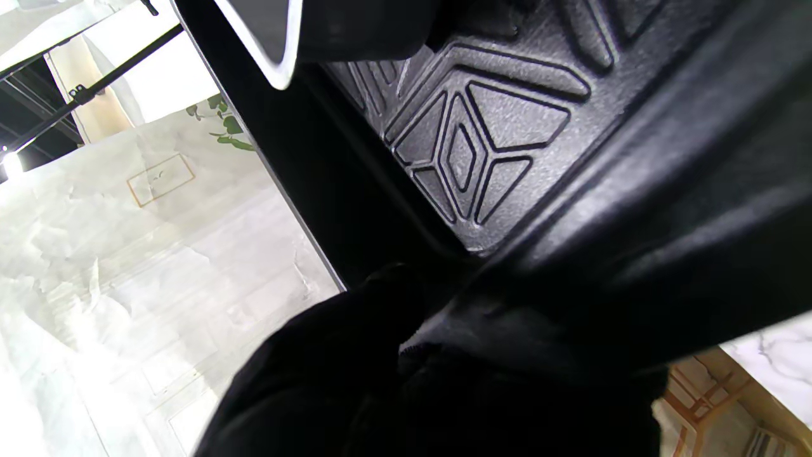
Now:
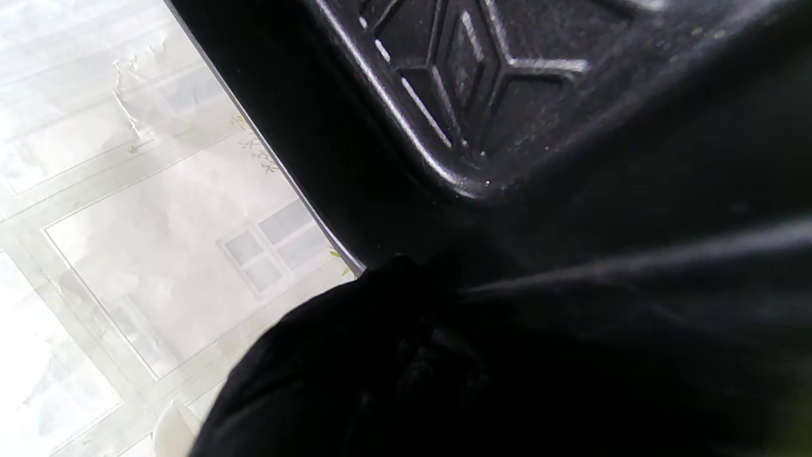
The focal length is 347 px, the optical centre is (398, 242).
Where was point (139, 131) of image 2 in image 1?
[308, 284]
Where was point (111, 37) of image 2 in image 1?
[291, 226]
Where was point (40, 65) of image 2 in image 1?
[252, 251]
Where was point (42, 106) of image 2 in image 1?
[254, 276]
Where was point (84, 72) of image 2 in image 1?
[276, 252]
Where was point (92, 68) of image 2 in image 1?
[281, 248]
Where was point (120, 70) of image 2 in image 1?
[296, 246]
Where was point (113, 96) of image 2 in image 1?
[293, 264]
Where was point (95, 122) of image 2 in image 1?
[283, 282]
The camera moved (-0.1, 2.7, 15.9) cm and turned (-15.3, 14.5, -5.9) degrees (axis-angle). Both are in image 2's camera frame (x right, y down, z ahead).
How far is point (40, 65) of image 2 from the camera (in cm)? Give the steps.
Match in image 1: (252, 251)
Lens distortion: too large to triangulate
Depth ≈ 42.7 cm
